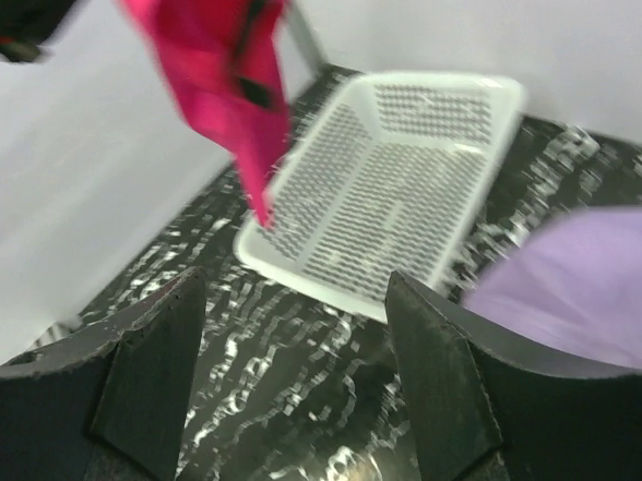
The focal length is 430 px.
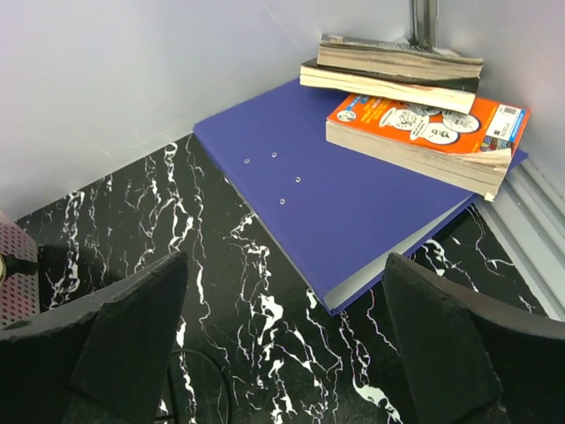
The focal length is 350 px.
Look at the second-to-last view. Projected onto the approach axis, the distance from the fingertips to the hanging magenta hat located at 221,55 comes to 14.9 cm.
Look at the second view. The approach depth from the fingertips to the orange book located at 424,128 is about 24.0 cm.
